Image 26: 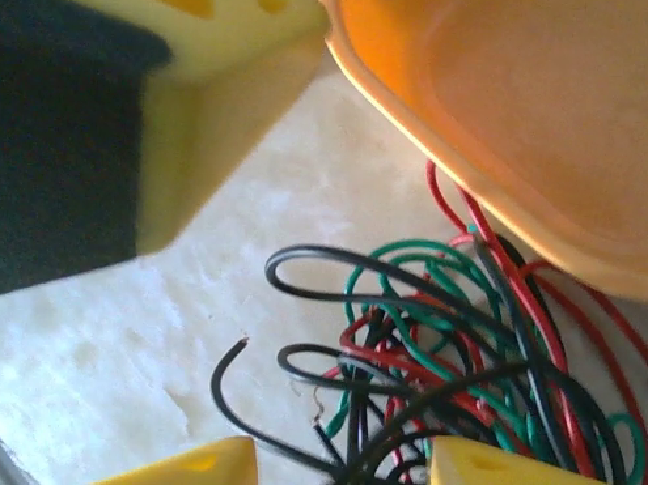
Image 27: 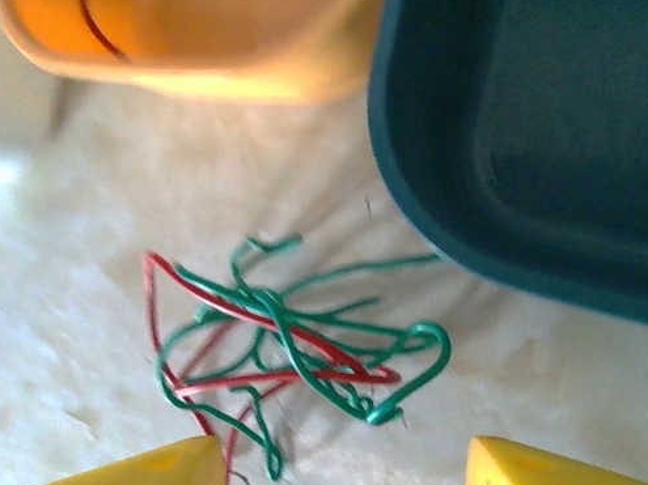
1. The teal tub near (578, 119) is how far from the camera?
About 6.7 inches
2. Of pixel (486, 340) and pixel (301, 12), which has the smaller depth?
Pixel (486, 340)
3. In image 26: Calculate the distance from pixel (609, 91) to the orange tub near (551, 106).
About 0.8 inches
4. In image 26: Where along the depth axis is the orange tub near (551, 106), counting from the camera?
About 7.4 inches
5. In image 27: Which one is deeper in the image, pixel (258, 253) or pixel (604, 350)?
Pixel (258, 253)
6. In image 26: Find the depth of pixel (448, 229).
About 7.8 inches
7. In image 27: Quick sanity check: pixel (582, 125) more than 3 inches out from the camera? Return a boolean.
True
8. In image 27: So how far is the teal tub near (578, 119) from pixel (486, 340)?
About 3.2 inches
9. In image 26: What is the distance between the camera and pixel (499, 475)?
About 2.8 inches
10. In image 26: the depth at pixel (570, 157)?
About 7.2 inches
